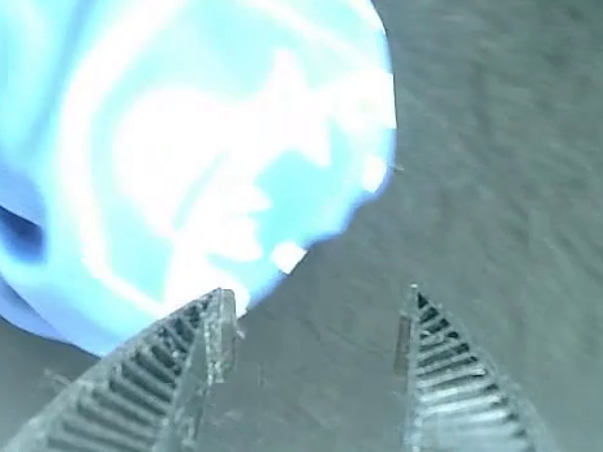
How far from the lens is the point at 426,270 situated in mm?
219

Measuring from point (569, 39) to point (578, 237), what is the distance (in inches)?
2.83

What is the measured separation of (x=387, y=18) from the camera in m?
0.220

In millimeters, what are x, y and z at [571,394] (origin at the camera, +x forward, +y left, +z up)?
(223, -95, -60)

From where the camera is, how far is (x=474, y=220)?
0.723ft

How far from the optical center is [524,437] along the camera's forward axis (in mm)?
90

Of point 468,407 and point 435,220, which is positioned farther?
point 435,220

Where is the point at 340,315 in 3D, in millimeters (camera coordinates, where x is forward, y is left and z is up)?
(218, -14, -33)

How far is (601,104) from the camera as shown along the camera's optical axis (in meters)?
0.223

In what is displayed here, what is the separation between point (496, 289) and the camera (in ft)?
0.722

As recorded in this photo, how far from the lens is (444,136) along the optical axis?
8.66 inches

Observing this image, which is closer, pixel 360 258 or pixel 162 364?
pixel 162 364

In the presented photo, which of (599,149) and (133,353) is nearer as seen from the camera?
(133,353)

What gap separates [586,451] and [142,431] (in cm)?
19.0

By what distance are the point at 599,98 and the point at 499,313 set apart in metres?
0.086

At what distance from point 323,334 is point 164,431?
5.17 inches

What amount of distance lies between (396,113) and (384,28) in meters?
0.032

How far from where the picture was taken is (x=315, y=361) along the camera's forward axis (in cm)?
21.7

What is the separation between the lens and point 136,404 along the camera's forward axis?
0.093 meters

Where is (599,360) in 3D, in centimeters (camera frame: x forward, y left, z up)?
(22.3, -10.6, -4.8)
